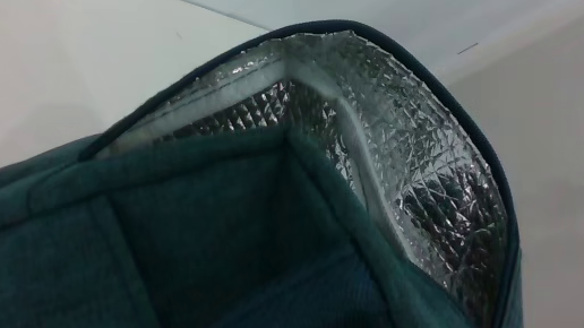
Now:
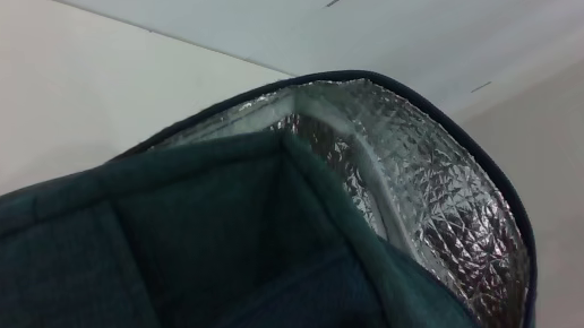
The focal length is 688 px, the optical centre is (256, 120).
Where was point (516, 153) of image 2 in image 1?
[502, 115]
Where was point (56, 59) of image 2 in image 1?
[24, 8]
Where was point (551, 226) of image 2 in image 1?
[535, 188]
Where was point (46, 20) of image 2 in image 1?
out of view
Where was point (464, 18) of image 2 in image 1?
out of view
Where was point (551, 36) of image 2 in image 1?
out of view
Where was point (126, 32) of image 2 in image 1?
out of view
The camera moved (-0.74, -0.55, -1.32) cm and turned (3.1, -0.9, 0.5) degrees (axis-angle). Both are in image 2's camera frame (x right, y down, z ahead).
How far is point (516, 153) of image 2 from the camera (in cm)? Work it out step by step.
Same point in image 1: (502, 115)
Lens distortion: small
With the camera's turn undone = (502, 115) rotated by (-3.1, 0.9, -0.5) degrees = (515, 150)
Disparity in y = 150 - 153 = -3 px, too small to triangulate
Estimated depth ≈ 144.9 cm
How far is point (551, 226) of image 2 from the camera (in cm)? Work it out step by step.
Same point in image 1: (535, 188)
Lens distortion: small
With the camera's turn undone = (535, 188) rotated by (-3.1, 0.9, -0.5) degrees = (550, 224)
Disparity in y = 224 - 226 = -2 px, too small to triangulate
Estimated depth ≈ 142.4 cm
